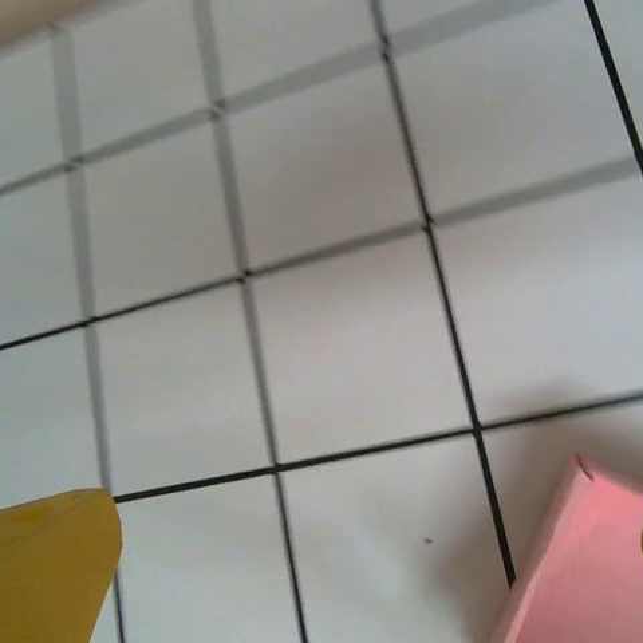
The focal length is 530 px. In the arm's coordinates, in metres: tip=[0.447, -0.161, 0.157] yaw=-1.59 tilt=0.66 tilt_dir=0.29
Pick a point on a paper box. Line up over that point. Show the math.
Paper box: pixel (583, 576)
Where the gripper would land: (455, 452)
Offset right in the image ≈ 0.052 m
Offset up in the image ≈ -0.050 m
Image right, in the arm's axes = (cos(yaw), sin(yaw)) = (cos(-1.59), sin(-1.59)) = (-0.019, -1.000)
Image up, in the arm's axes = (-sin(yaw), cos(yaw)) = (1.000, -0.019)
Move = offset right × image right + offset up × image up = 0.052 × (-0.019, -1.000) + (-0.050) × (1.000, -0.019) = (-0.051, -0.051) m
New position = tip + move = (0.447, -0.161) + (-0.051, -0.051) = (0.396, -0.212) m
Distance to move = √((-0.051)² + (-0.051)²) = 0.072 m
Lined up to begin with (within 0.02 m)? 0.072 ≥ 0.02, so no
